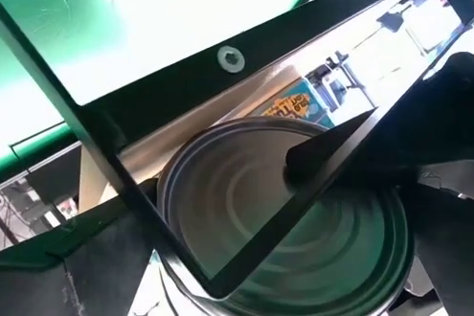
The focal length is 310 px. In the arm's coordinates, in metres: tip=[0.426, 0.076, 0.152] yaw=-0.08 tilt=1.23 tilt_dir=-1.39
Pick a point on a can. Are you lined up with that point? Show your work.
Can: pixel (332, 272)
Spot straight below the gripper: (248, 138)
Gap right in the image ≈ -0.003 m
Gap up in the image ≈ 0.021 m, ignoring height (the point only appears below the landing spot because of the viewpoint)
Image right, in the arm's axes = (cos(yaw), sin(yaw)) = (cos(-0.08), sin(-0.08)) = (0.997, -0.080)
Image up, in the arm's axes = (-sin(yaw), cos(yaw)) = (0.080, 0.997)
Move = gap right * image right + gap up * image up = -0.003 * (0.997, -0.080) + 0.021 * (0.080, 0.997) = (-0.001, 0.021) m
Target = tip + move = (0.426, 0.076) + (-0.001, 0.021) = (0.425, 0.097) m
Length of the move = sqrt((-0.001)^2 + 0.021^2) = 0.021 m
Lined up (within 0.02 m)? 0.021 >= 0.02, so no
